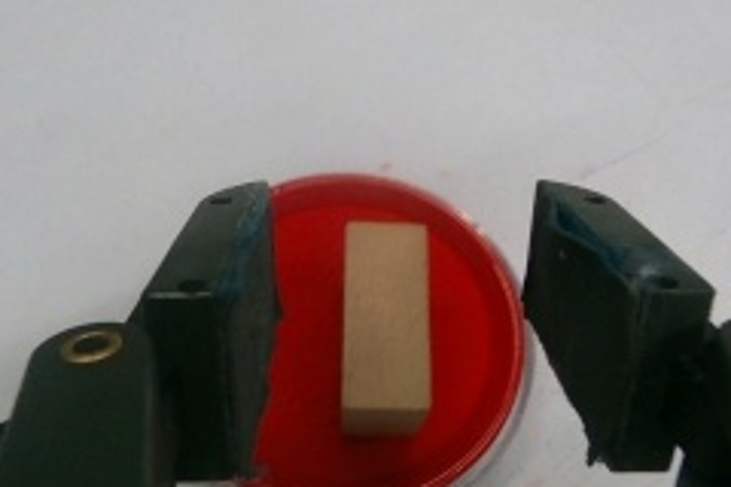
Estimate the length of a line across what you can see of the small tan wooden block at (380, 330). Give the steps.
Physical size ≈ 1.5 cm
Edge pixels: (342, 330), (427, 330)
Size in pixels = 427 - 342 = 85 px
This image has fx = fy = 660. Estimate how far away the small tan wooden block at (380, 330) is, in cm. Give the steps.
Depth = focal length · physical size / size in pixels = 660 · 1.5 / 85 = 11.6 cm
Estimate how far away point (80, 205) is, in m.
0.17
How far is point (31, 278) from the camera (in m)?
0.16
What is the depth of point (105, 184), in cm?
16.8
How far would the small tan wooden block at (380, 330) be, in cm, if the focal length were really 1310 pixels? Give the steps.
Depth = focal length · physical size / size in pixels = 1310 · 1.5 / 85 = 23.1 cm
